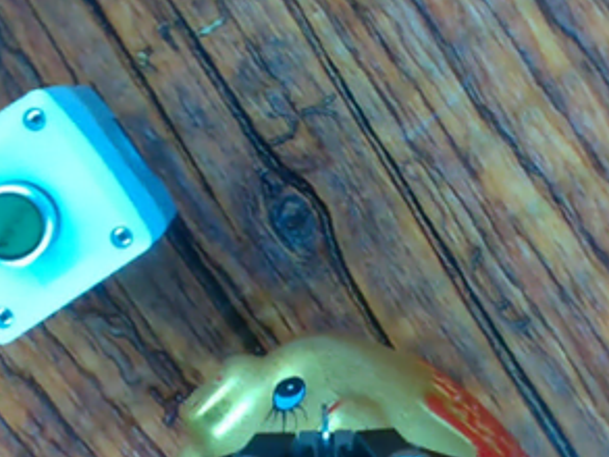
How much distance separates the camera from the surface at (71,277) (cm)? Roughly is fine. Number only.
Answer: 35
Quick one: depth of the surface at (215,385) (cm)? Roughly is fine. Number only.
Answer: 36
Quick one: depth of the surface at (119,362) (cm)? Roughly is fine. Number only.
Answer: 43
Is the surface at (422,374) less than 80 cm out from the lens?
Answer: yep
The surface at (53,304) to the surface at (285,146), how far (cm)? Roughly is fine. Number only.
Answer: 12
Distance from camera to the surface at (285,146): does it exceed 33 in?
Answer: nope
